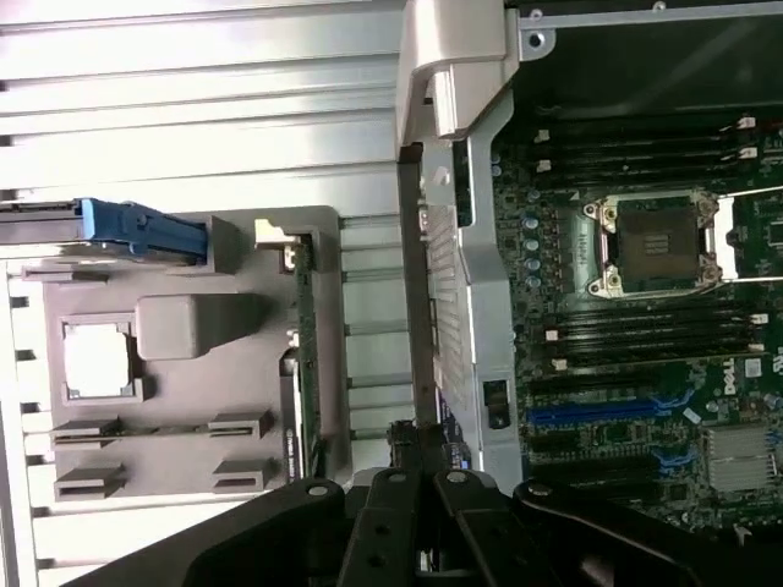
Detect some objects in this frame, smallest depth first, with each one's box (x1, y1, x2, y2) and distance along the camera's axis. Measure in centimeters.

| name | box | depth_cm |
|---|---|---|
| green expansion card | [280, 236, 325, 482] | 28.0 |
| black RAM slot | [527, 135, 757, 159] | 33.6 |
| black RAM slot | [533, 116, 755, 147] | 33.9 |
| black RAM slot | [526, 152, 740, 175] | 34.0 |
| black RAM slot | [547, 331, 754, 357] | 34.0 |
| black RAM slot | [536, 159, 740, 182] | 34.0 |
| black RAM slot | [532, 163, 743, 191] | 34.0 |
| green computer motherboard | [492, 111, 783, 534] | 34.1 |
| black RAM slot | [548, 312, 752, 338] | 34.3 |
| black RAM slot | [557, 341, 750, 368] | 34.3 |
| black RAM slot | [553, 320, 755, 346] | 34.3 |
| black RAM slot | [551, 301, 754, 328] | 34.3 |
| black RAM slot | [526, 371, 659, 397] | 34.4 |
| black RAM slot | [526, 430, 580, 454] | 34.6 |
| black RAM slot | [584, 481, 663, 504] | 34.7 |
| black RAM slot | [532, 455, 659, 484] | 34.7 |
| gray component tray | [44, 207, 350, 497] | 35.3 |

